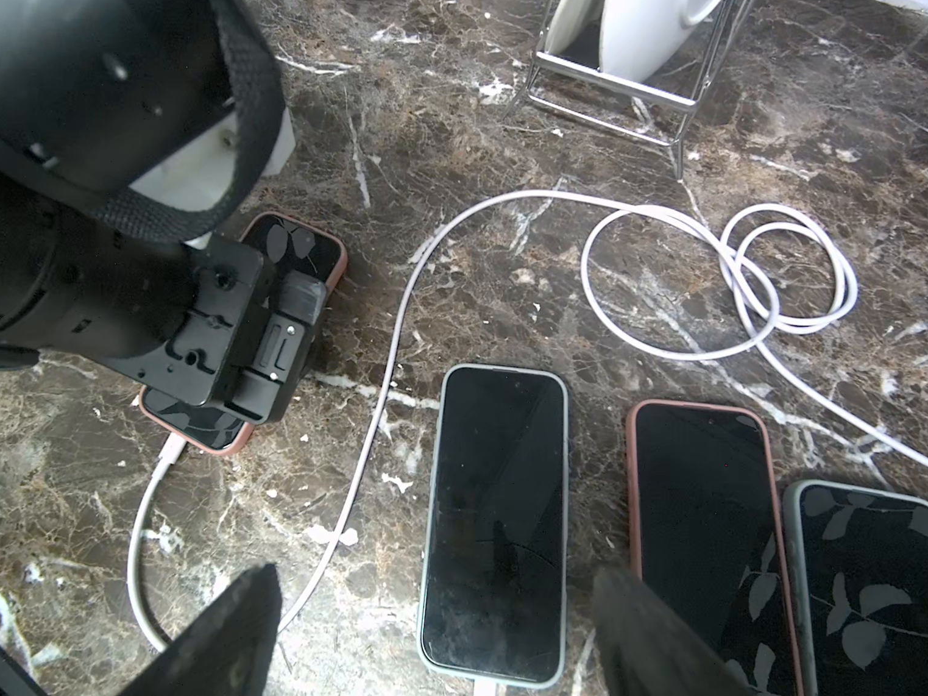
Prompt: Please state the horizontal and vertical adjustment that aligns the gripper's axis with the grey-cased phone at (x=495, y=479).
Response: Right: 0.034 metres; down: 0.074 metres.

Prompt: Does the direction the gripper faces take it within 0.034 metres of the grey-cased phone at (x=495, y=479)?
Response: No.

